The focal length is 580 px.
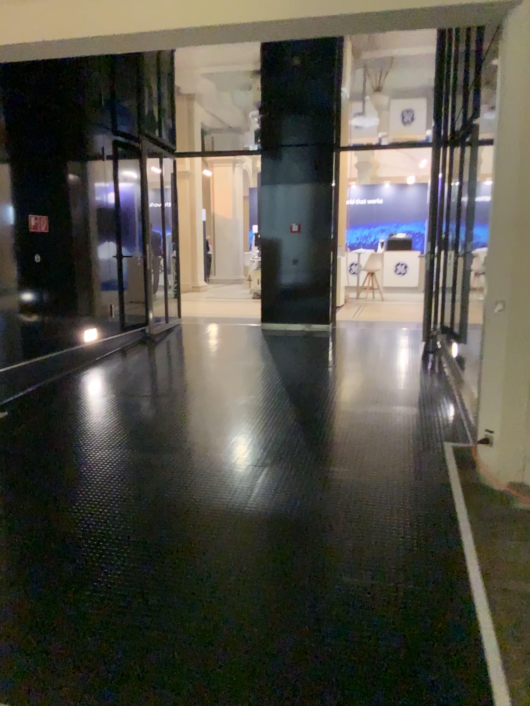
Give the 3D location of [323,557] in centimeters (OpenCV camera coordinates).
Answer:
(28, 102, 279)

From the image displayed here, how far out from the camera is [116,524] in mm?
3104

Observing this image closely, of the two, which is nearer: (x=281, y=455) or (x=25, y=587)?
(x=25, y=587)

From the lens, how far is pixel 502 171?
369 centimetres

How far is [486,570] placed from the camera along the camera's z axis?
286cm

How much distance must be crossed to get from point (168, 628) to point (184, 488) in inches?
49.5

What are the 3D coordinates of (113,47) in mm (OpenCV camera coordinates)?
(-1059, -2099, 4086)

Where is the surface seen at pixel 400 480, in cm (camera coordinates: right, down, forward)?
(85, 84, 363)

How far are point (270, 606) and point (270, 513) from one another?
81cm

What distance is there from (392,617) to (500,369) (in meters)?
2.00

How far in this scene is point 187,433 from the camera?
4.44 m

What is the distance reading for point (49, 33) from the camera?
161 inches

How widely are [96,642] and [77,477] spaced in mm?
1567

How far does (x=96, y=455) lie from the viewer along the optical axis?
4.05 m

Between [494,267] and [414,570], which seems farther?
[494,267]

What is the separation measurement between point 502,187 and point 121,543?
3113mm

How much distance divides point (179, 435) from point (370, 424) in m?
1.49

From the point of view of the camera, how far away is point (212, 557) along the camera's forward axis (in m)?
2.81

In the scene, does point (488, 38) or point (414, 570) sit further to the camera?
point (488, 38)

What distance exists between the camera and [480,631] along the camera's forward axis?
231 cm

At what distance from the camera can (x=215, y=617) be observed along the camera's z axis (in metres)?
2.37
